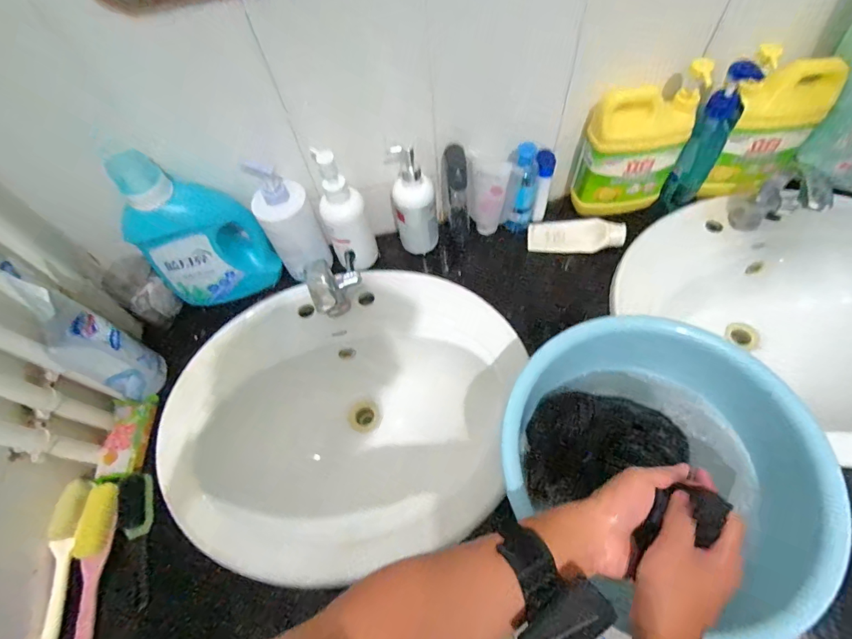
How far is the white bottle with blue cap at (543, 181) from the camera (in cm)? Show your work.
Edges: (547, 148), (540, 221)
Physical size: about 12.5 cm
Apparent size = sqrt((547 - 540)^2 + (221 - 148)^2) = 73 px
Focal length: about 430 px
Depth = focal length * physical size / apparent size = 430 * 12.5 / 73 = 73.6 cm
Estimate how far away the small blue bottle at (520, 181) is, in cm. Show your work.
Edges: (528, 141), (515, 233)
Physical size: about 15.4 cm
Apparent size = sqrt((528 - 515)^2 + (233 - 141)^2) = 93 px
Depth = focal length * physical size / apparent size = 430 * 15.4 / 93 = 71.2 cm
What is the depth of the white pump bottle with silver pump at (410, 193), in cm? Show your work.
Edges: (408, 147), (419, 255)
Physical size: about 17.6 cm
Apparent size = sqrt((419 - 408)^2 + (255 - 147)^2) = 109 px
Depth = focal length * physical size / apparent size = 430 * 17.6 / 109 = 69.4 cm
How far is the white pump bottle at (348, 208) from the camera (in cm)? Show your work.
Edges: (323, 149), (360, 270)
Physical size: about 19.8 cm
Apparent size = sqrt((360 - 323)^2 + (270 - 149)^2) = 127 px
Depth = focal length * physical size / apparent size = 430 * 19.8 / 127 = 67.0 cm
